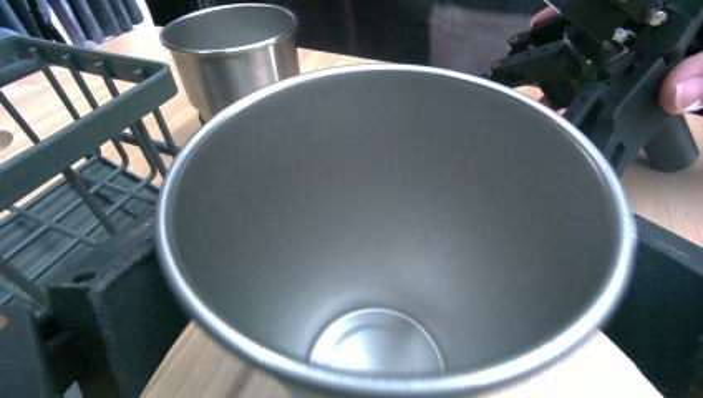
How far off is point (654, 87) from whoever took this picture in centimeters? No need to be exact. 16
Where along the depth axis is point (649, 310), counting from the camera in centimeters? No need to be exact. 7
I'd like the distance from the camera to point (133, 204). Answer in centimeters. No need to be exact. 17
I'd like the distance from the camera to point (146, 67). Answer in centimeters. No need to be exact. 13
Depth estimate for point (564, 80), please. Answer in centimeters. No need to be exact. 21
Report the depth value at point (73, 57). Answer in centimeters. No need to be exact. 14
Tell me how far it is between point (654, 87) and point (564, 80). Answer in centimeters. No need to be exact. 5
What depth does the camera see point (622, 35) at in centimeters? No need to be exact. 16
